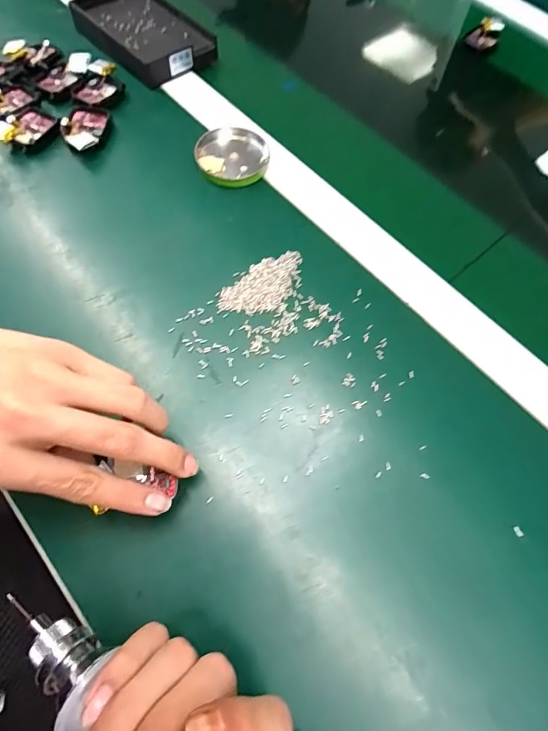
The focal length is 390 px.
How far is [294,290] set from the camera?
30.2cm

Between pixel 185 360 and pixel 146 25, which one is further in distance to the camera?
pixel 146 25

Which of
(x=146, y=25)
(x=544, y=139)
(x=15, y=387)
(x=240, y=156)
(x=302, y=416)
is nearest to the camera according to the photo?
(x=15, y=387)

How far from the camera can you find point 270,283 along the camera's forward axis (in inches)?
11.89

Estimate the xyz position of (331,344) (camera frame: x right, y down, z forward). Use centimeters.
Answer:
(4.3, -1.6, 28.6)

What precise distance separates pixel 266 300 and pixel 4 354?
17.3 cm

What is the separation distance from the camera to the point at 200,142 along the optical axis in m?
0.349

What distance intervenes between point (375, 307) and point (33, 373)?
231 millimetres

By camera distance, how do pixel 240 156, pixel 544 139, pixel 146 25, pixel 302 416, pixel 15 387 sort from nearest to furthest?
pixel 15 387 → pixel 302 416 → pixel 240 156 → pixel 146 25 → pixel 544 139

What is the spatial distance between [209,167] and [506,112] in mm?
642

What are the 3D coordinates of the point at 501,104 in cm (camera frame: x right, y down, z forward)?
(39.3, -45.0, 66.4)

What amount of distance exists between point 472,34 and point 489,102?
0.831 ft

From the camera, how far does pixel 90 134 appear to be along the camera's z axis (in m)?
0.336

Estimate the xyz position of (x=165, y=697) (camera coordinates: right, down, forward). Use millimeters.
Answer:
(-42, 130, 151)

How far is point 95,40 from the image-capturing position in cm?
39.6

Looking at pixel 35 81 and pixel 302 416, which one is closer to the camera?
pixel 302 416

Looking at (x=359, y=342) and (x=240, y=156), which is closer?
(x=359, y=342)

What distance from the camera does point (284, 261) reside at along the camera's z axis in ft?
1.017

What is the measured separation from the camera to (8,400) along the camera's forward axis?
0.170 metres

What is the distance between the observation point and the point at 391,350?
28.6 cm

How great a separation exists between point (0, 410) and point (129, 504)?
0.076 meters

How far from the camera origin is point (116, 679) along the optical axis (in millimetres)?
155

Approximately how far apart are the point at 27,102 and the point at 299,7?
1.140 m
